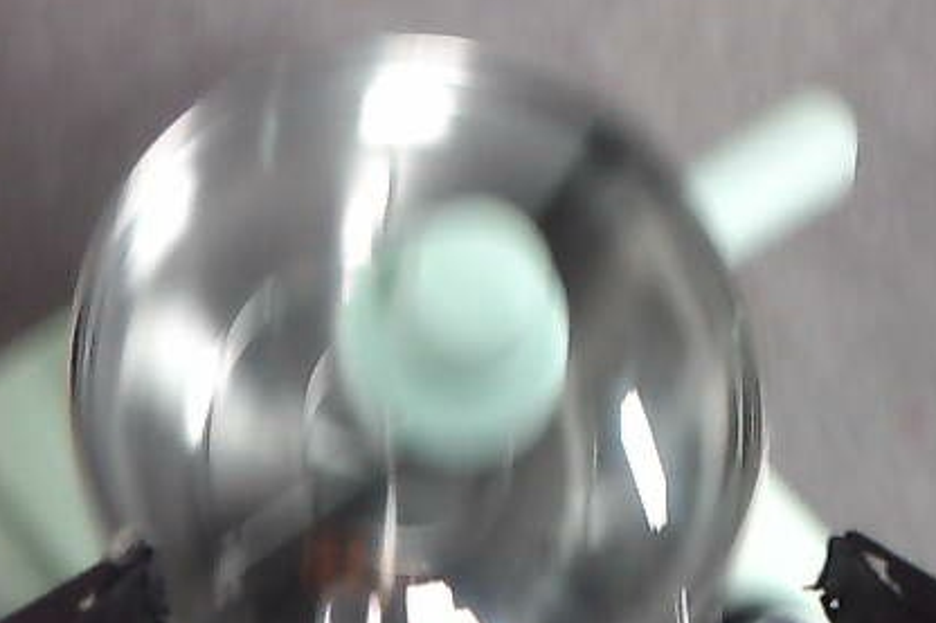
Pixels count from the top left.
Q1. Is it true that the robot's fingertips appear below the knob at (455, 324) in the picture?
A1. yes

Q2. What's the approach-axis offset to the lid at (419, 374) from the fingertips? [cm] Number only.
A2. 8.4

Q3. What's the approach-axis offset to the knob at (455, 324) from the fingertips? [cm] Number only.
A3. 7.8

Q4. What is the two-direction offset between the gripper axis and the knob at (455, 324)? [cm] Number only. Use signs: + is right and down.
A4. -0.9, -0.2

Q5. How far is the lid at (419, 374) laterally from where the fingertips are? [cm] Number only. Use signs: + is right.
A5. -1.7

